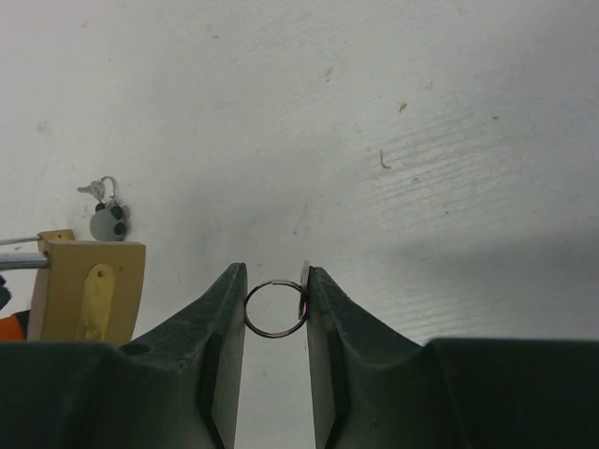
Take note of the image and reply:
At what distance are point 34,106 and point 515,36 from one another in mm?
385

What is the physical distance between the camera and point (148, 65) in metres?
0.286

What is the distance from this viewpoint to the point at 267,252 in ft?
0.826

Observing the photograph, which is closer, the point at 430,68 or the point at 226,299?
the point at 226,299

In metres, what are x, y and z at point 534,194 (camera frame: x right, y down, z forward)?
(0.104, -0.013, 0.182)

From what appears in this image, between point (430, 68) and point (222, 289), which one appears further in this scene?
point (430, 68)

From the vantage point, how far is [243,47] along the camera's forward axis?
0.247 metres

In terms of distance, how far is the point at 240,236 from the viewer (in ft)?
0.856

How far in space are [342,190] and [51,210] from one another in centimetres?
28.4

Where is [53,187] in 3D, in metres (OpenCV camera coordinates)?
(-0.221, -0.033, 0.356)

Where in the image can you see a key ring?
(275, 334)

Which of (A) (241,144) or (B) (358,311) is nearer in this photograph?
(B) (358,311)

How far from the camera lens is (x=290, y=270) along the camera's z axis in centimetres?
24.5

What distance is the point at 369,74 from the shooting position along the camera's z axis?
212 millimetres

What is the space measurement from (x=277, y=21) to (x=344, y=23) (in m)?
0.043

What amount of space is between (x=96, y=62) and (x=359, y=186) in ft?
0.786

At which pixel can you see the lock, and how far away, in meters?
(90, 292), 0.199 meters

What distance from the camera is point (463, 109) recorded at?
19.3 cm

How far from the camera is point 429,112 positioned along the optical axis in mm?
200
